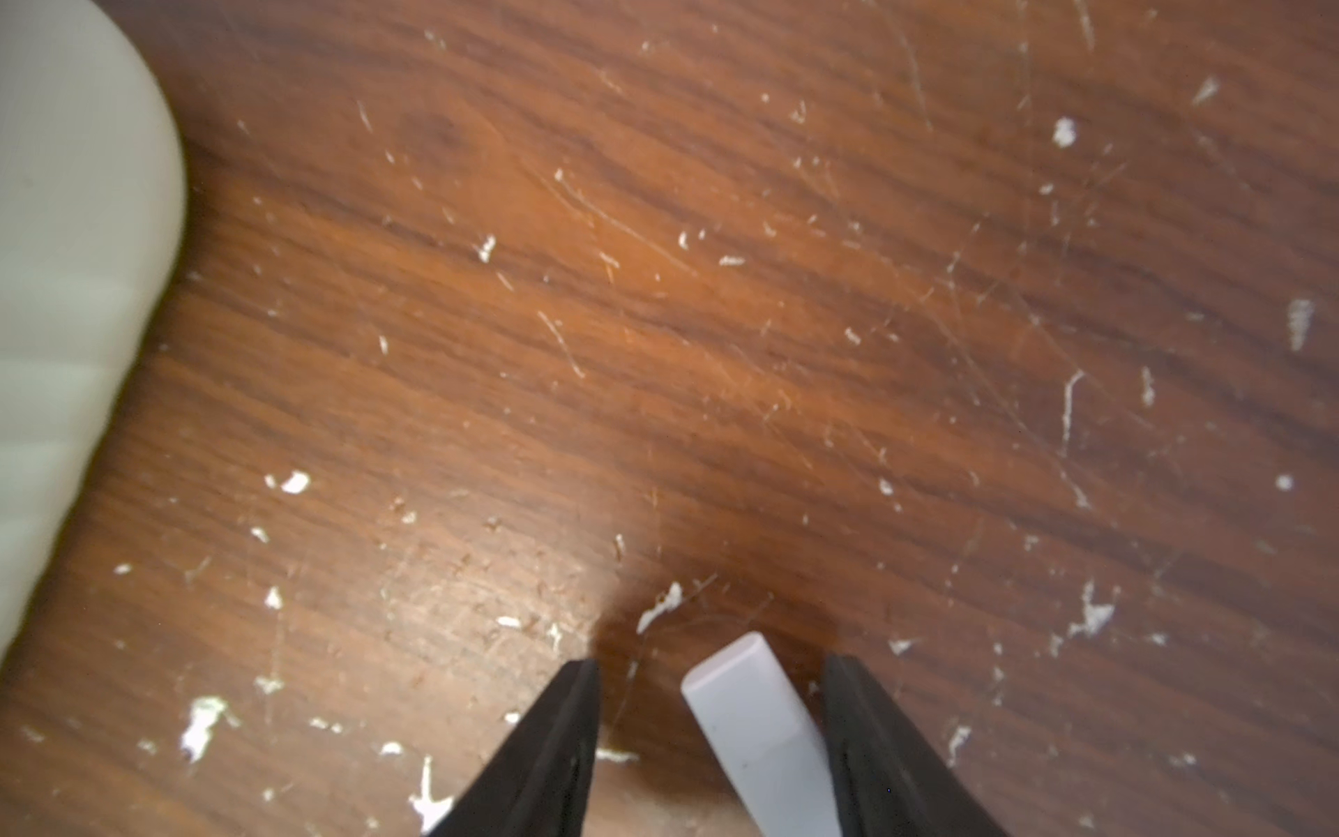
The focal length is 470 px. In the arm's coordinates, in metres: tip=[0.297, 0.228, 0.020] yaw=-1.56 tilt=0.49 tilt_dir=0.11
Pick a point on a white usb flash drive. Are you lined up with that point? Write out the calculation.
White usb flash drive: at (762, 733)
Where the gripper would land: (709, 692)
Gap right in the picture ≈ 0.011 m
Gap up in the picture ≈ -0.007 m
Picture right, in the arm's axes = (cos(yaw), sin(yaw)) = (cos(-1.56), sin(-1.56)) = (0.011, -1.000)
Picture up, in the arm's axes = (-sin(yaw), cos(yaw)) = (1.000, 0.011)
Move = gap right × picture right + gap up × picture up = 0.011 × (0.011, -1.000) + (-0.007) × (1.000, 0.011) = (-0.007, -0.011) m
Goal = tip + move = (0.297, 0.228) + (-0.007, -0.011) = (0.290, 0.217) m
Distance to move = √((-0.007)² + (-0.011)²) = 0.013 m
Lined up (within 0.02 m)? 0.013 < 0.02, so yes
